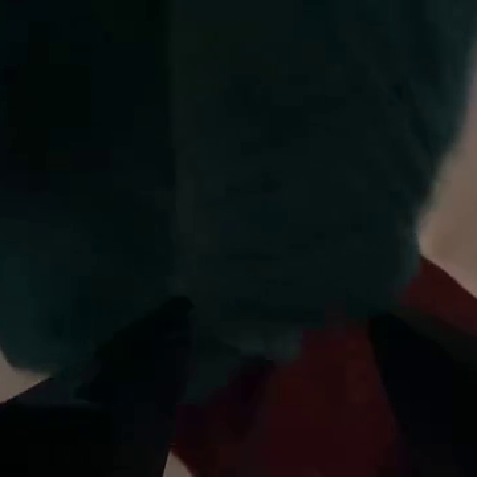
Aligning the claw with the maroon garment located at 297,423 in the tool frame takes 1.9 cm right and 11.3 cm down.
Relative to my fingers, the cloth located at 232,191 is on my left.
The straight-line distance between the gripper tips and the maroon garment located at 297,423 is 14.2 cm.
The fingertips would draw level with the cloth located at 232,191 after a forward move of 2.0 cm.
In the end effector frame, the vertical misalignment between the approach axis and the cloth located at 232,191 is 2.8 cm up.
